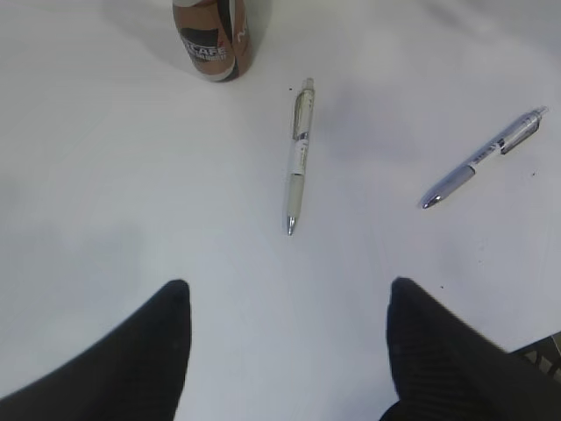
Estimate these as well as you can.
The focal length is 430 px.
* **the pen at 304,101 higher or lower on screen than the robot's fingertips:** higher
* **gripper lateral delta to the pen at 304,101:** 0.017 m to the right
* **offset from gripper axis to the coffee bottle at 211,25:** 0.056 m to the left, 0.075 m up
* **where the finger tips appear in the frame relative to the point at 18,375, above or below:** above
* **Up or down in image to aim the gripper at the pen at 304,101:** up
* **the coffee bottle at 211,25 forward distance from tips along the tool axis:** 0.248 m
